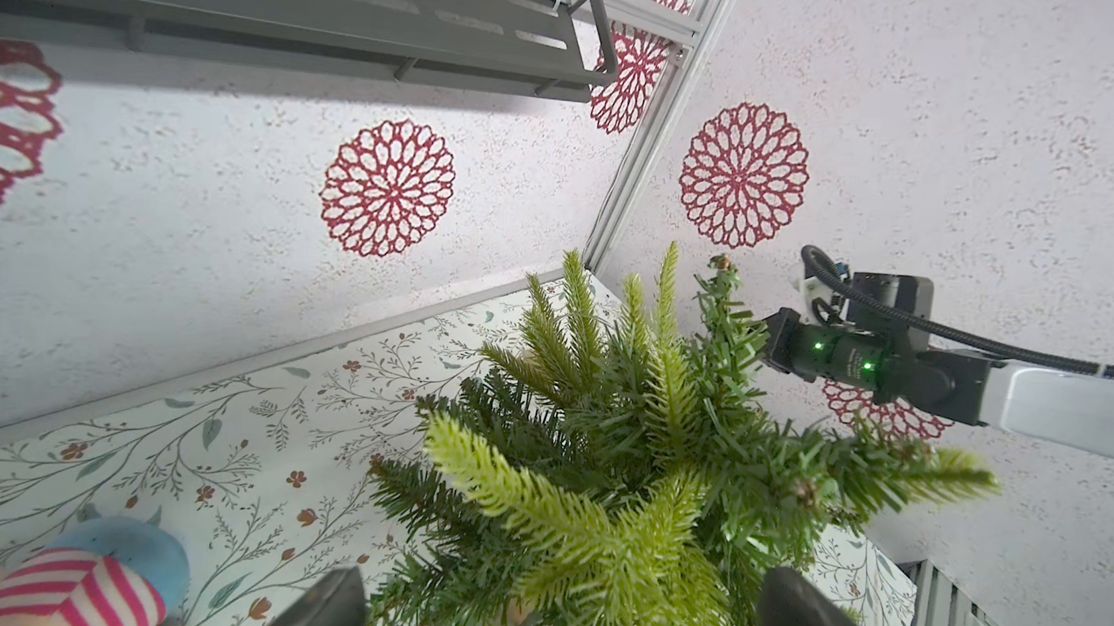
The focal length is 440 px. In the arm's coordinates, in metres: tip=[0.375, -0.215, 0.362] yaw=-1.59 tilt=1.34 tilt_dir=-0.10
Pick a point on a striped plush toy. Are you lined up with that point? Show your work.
Striped plush toy: at (82, 597)
Going straight down, the gripper lands: below the picture
Offset right in the picture ≈ -0.221 m
Offset up in the picture ≈ 0.071 m
Picture right, in the arm's axes = (cos(yaw), sin(yaw)) = (cos(-1.59), sin(-1.59)) = (-0.019, -1.000)
Picture up, in the arm's axes = (-sin(yaw), cos(yaw)) = (1.000, -0.019)
Move = offset right * picture right + offset up * picture up = -0.221 * (-0.019, -1.000) + 0.071 * (1.000, -0.019) = (0.075, 0.220) m
Goal = tip + move = (0.375, -0.215) + (0.075, 0.220) = (0.450, 0.005) m
Distance to move = sqrt(0.075^2 + 0.220^2) = 0.232 m
Lined up (within 0.02 m)? 0.232 >= 0.02, so no
